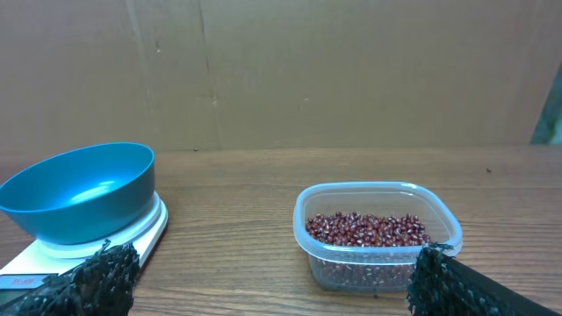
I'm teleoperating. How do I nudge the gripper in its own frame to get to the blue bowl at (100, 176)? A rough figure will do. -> Move 0.27 m left, 0.13 m down and 0.30 m forward.
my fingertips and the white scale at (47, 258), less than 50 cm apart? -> yes
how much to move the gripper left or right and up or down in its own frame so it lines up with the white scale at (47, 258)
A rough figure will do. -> Move 0.27 m left and 0.17 m down.
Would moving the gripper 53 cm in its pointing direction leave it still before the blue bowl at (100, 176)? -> no
